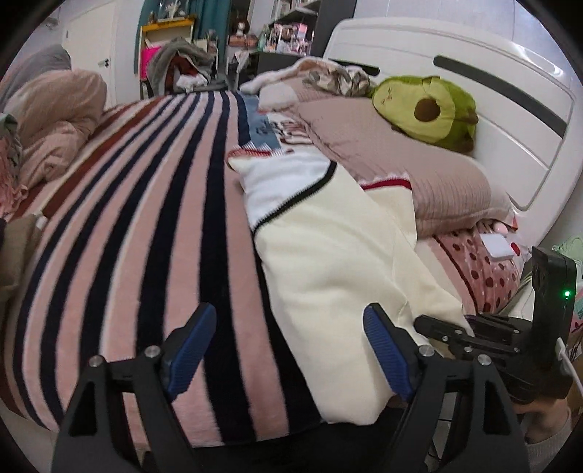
Operator: Work out how far the surface at (x=194, y=154) is from the camera's viewpoint. (Unit: millimeters) Digits only.
Robot: 420
Operator: Work out how far the surface at (x=214, y=214) is from the camera's viewpoint. (Unit: millimeters) Digits only.
Robot: 287
Operator: Work out how far the surface at (x=302, y=224) is from the camera's viewpoint. (Unit: millimeters) Digits only.
Robot: 199
Operator: Work out how far the surface at (x=282, y=312) is from the camera's viewpoint. (Unit: millimeters) Digits only.
Robot: 166
